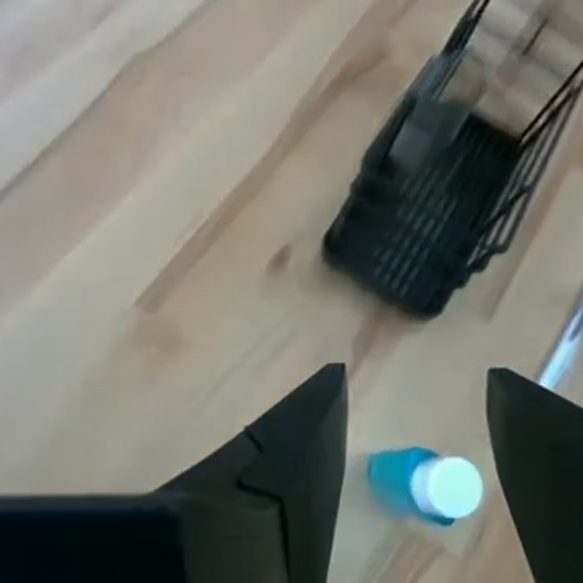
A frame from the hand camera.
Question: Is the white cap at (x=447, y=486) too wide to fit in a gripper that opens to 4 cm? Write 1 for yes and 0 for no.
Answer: 0

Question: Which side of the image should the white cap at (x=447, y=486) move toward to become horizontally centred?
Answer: left

